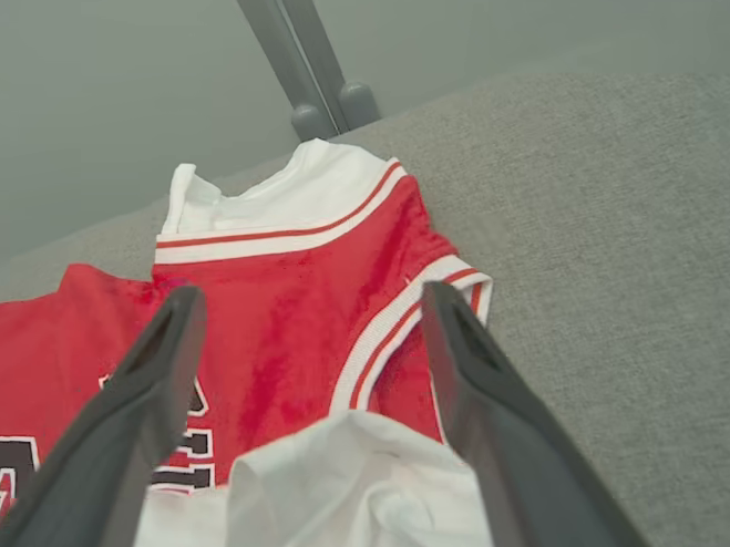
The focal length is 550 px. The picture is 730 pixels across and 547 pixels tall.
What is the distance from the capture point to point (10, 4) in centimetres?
54.3

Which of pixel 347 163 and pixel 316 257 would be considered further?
pixel 347 163

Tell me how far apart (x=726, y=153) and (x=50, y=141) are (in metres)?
0.716

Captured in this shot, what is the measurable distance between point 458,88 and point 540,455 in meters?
0.673

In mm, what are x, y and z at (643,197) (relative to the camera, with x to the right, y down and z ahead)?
(120, -33, 254)

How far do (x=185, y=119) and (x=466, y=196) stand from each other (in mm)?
501

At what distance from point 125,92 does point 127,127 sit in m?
0.051

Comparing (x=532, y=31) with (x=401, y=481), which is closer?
(x=401, y=481)

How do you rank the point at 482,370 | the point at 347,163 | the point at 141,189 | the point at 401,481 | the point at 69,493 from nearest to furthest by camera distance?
the point at 69,493
the point at 482,370
the point at 401,481
the point at 347,163
the point at 141,189

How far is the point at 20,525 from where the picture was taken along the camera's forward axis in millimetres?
58

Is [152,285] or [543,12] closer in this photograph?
[152,285]

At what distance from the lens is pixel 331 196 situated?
0.980 ft

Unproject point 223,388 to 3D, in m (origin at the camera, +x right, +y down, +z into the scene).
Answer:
(-0.063, 0.051, 0.238)

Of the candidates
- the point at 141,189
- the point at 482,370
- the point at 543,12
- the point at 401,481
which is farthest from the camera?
the point at 141,189

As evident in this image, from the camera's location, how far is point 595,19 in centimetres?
64.4

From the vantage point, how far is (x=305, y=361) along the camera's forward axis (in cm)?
24.0

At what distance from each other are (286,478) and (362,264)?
12.3cm

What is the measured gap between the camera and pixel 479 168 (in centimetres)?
30.2

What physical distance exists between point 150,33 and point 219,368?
0.502 m

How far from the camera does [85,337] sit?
0.917 feet

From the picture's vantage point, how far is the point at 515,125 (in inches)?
12.58

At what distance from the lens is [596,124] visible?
295 mm

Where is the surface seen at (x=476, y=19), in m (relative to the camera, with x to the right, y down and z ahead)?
(0.126, -0.288, 0.630)
